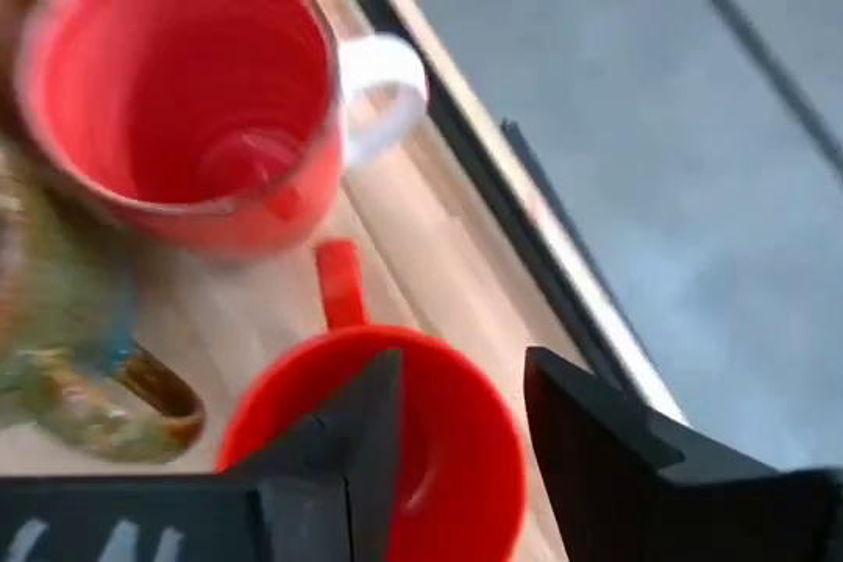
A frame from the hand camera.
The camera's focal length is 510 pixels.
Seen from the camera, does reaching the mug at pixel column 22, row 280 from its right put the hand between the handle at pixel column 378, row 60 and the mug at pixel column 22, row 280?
Yes.
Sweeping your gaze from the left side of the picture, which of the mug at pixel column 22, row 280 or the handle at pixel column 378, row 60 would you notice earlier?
The mug.
